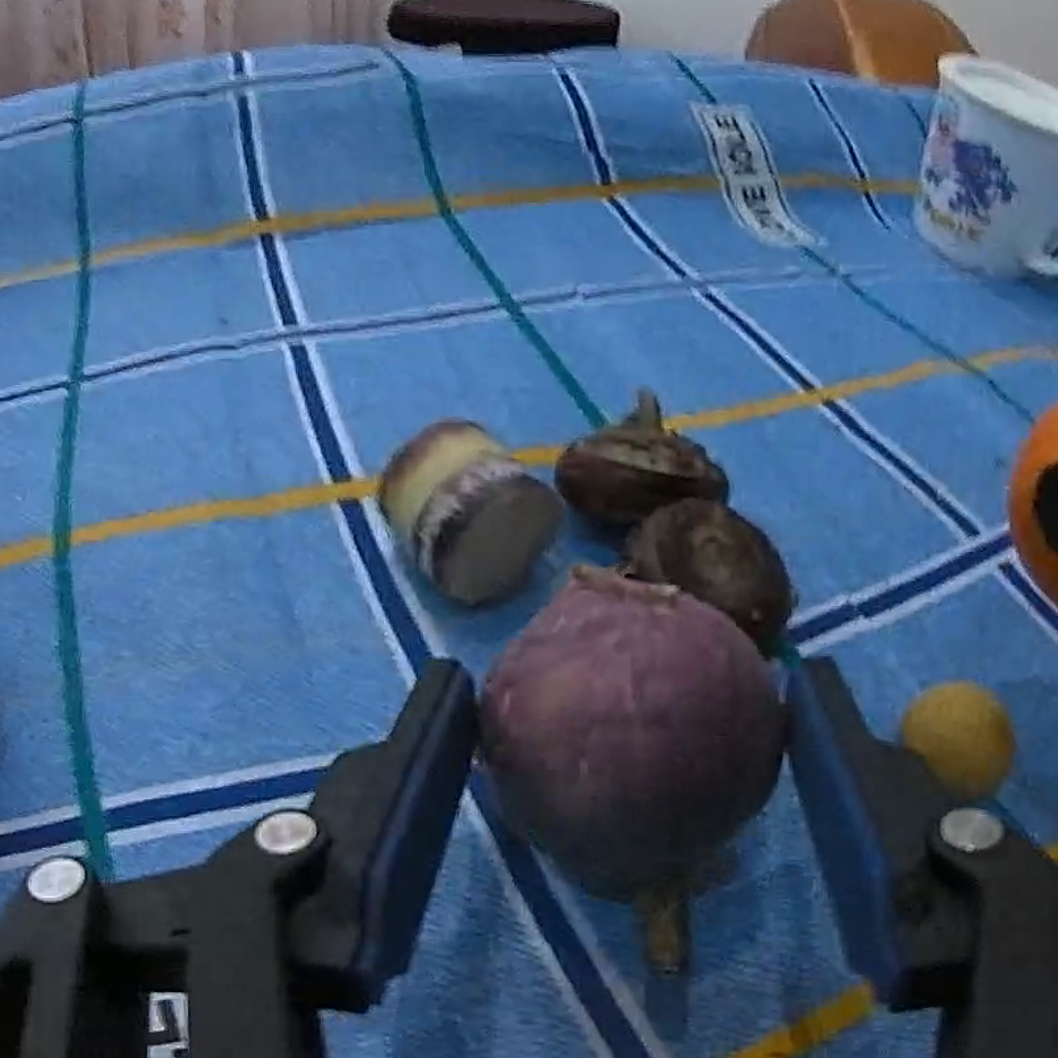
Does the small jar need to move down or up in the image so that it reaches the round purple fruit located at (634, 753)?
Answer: Down
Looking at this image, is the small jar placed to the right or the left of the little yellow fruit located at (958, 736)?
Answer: Left
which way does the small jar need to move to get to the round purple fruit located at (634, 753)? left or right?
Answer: Right
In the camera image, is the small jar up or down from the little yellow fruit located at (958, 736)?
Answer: Up
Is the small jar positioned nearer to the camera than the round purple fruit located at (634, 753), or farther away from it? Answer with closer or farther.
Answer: Farther
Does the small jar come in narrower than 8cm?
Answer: Yes
